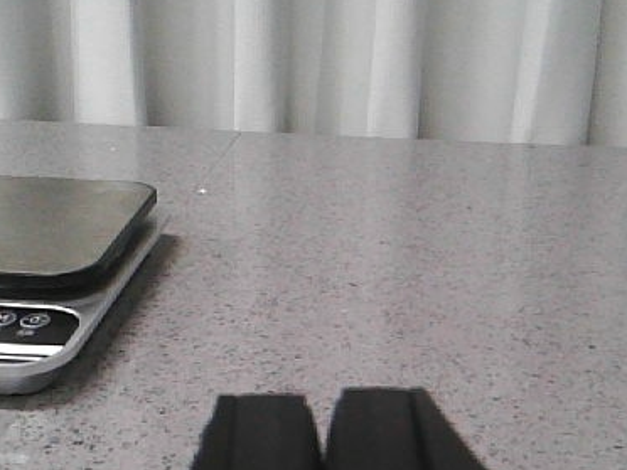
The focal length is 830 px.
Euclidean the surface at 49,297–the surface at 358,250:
0.200 m
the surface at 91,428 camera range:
0.315 m
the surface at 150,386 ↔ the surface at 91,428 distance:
0.035 m
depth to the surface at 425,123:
0.801 m
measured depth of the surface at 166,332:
0.390 m
